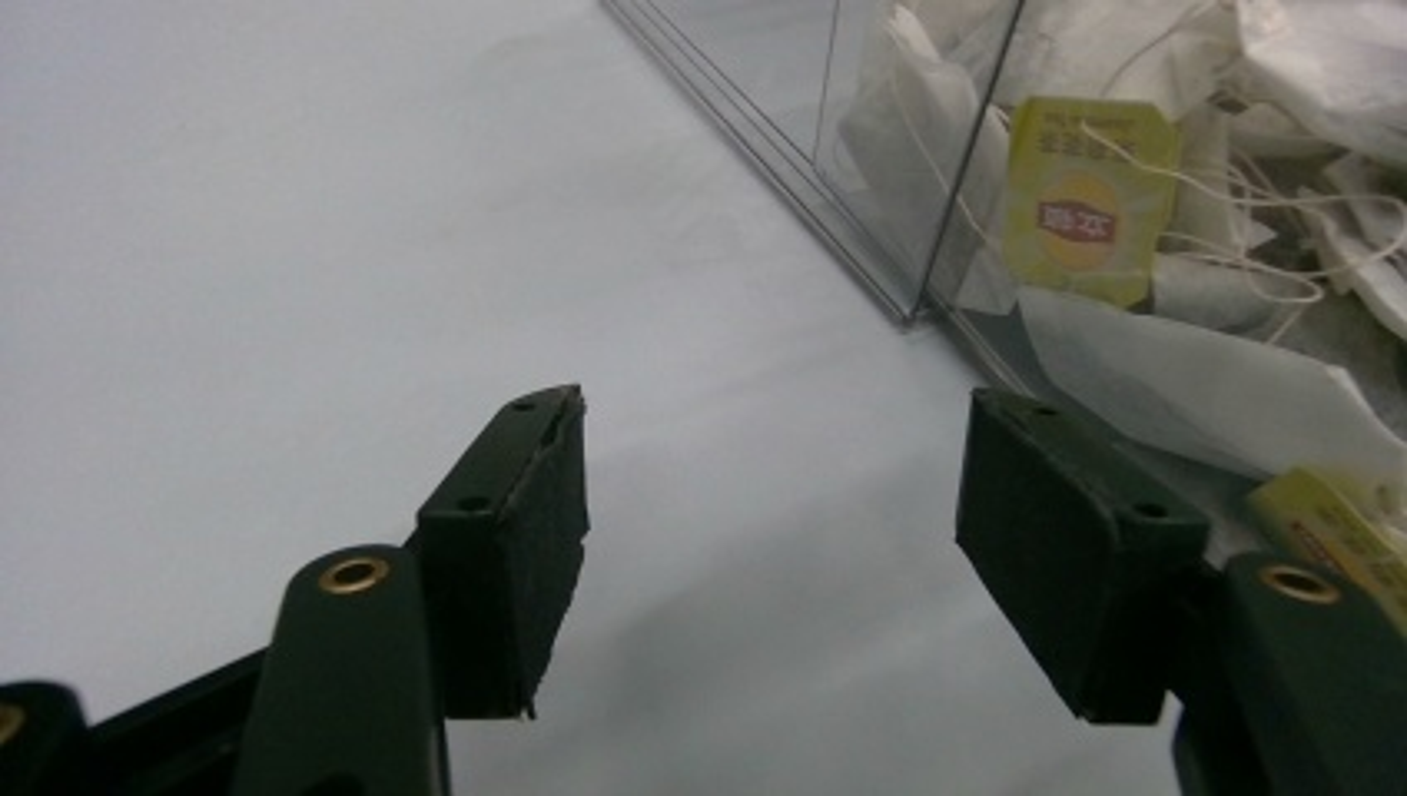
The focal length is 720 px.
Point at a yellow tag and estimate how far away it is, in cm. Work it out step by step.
Position in the image: (1086, 203)
Edge pixels: (1081, 289), (1099, 101)
Size in pixels = sqrt((1099 - 1081)^2 + (289 - 101)^2) = 189 px
Physical size: about 3.0 cm
Depth = focal length * physical size / size in pixels = 720 * 3.0 / 189 = 11.4 cm
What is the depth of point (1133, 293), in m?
0.114
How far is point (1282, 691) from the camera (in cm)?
5.0
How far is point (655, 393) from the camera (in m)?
0.152
